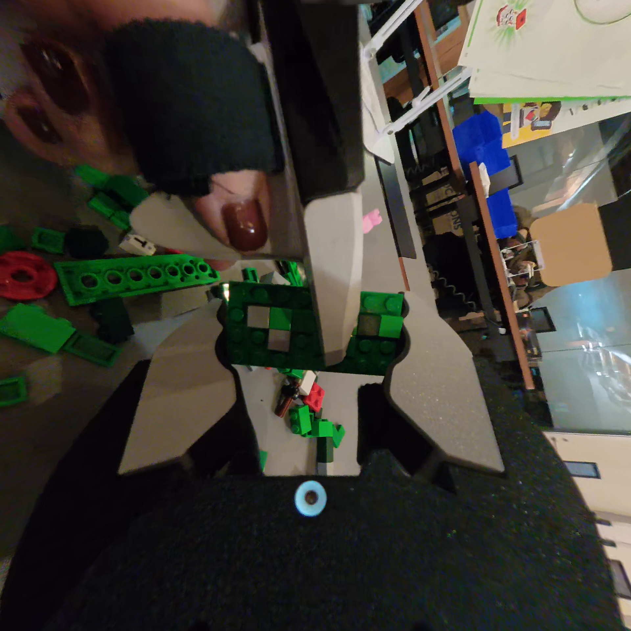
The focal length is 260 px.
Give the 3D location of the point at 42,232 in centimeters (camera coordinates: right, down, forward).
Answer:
(-9.6, -2.9, 9.3)

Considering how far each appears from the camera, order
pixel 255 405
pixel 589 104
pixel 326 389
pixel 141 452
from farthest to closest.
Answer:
pixel 589 104
pixel 326 389
pixel 255 405
pixel 141 452

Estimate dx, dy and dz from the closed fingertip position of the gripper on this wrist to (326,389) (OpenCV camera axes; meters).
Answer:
(0.010, 0.067, 0.064)

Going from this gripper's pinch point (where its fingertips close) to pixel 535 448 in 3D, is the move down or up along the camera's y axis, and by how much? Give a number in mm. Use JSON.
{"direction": "down", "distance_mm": 40}

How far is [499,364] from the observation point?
11.567 ft

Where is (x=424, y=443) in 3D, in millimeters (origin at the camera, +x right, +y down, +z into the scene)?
(26, 30, 63)

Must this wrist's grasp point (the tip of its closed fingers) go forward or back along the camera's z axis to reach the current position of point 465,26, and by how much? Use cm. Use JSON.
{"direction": "forward", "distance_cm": 18.8}

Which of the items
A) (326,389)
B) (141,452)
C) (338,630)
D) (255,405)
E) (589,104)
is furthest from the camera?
(589,104)

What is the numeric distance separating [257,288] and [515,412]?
0.086 m

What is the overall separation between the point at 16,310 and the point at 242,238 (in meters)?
0.076

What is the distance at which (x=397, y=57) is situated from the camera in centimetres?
206.3

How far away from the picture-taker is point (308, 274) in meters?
0.080

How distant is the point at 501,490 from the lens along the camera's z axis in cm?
5.4

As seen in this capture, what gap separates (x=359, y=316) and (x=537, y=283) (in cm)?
185.3

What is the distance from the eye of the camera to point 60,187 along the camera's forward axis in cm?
10.2

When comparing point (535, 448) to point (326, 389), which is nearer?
point (535, 448)

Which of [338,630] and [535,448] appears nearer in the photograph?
[338,630]

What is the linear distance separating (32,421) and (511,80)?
470 mm

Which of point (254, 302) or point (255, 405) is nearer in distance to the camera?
point (254, 302)

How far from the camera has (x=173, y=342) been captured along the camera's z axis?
94 millimetres

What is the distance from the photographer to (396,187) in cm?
49.0

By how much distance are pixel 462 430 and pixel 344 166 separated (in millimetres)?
69

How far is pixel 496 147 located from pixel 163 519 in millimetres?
2000

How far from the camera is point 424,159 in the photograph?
163.0 centimetres

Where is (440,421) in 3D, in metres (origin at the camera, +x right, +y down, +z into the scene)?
(0.032, 0.027, 0.068)

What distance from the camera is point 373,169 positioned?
40.8cm

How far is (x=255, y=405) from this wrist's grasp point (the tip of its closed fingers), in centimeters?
7.0
